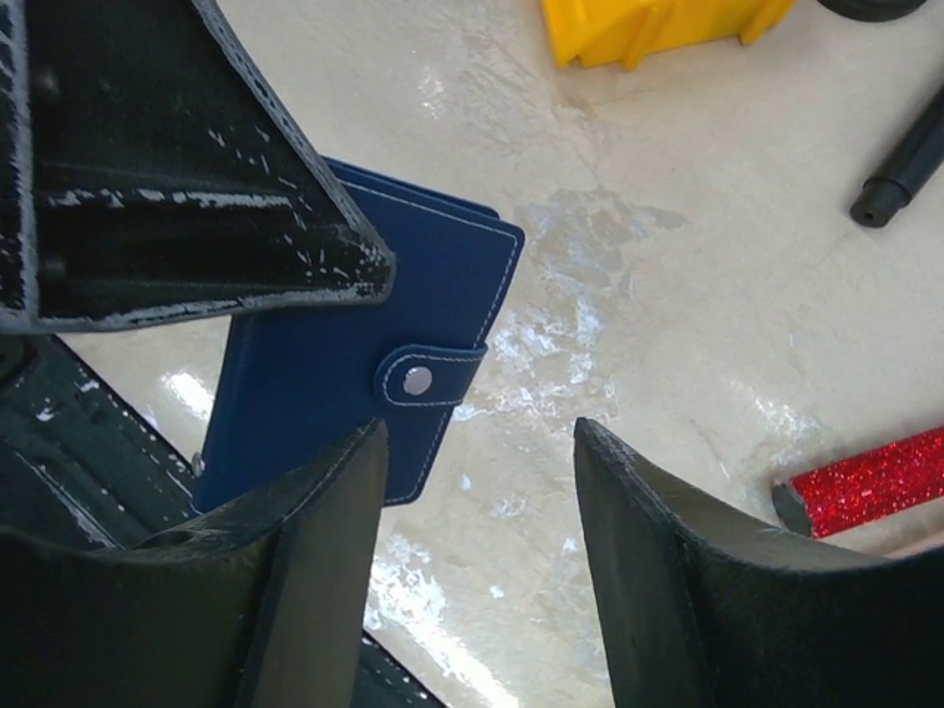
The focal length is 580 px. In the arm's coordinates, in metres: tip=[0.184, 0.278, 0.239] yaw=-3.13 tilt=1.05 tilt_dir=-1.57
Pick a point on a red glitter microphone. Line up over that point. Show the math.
Red glitter microphone: at (860, 490)
Going straight down, the gripper lands at: (470, 452)
Gap right in the image ≈ 0.233 m
Gap up in the image ≈ -0.023 m
Image right, in the arm's axes = (cos(yaw), sin(yaw)) = (cos(-3.13), sin(-3.13)) = (-1.000, -0.012)
Image up, in the arm's axes = (-sin(yaw), cos(yaw)) = (0.012, -1.000)
Move = gap right × image right + gap up × image up = 0.233 × (-1.000, -0.012) + (-0.023) × (0.012, -1.000) = (-0.233, 0.020) m
Goal = tip + move = (0.184, 0.278) + (-0.233, 0.020) = (-0.049, 0.298) m
Length of the move = √((-0.233)² + 0.020²) = 0.234 m
Already lined up (within 0.02 m)? 0.234 ≥ 0.02, so no
